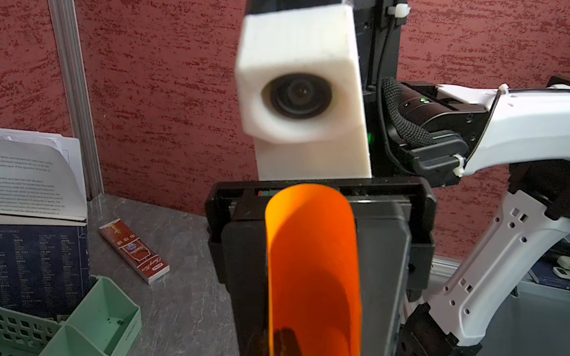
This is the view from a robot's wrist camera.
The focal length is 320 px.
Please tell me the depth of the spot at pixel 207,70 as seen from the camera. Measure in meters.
~0.67 meters.
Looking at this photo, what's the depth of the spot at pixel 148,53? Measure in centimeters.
~67 centimeters.
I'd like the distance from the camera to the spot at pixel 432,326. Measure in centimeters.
~47 centimeters.
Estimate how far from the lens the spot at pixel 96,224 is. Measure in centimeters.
~74 centimeters.
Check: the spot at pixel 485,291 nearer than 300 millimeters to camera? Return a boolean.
False
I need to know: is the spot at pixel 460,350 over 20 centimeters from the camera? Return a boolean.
True
